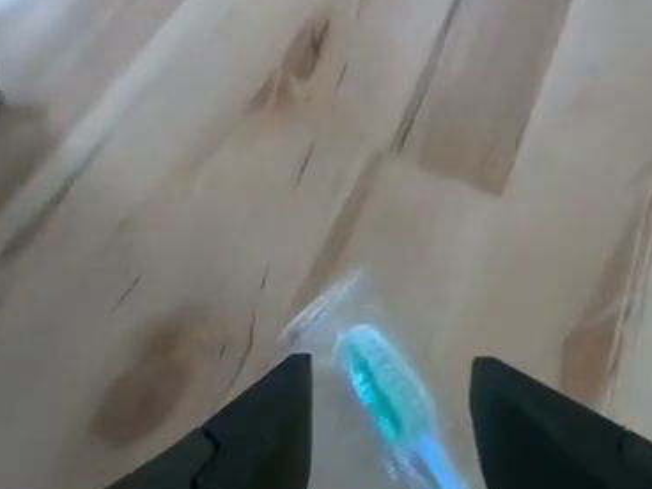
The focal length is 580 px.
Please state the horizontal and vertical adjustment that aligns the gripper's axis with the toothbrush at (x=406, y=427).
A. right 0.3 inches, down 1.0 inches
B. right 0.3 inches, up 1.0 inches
A
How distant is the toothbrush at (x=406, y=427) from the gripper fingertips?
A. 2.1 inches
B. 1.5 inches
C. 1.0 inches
B
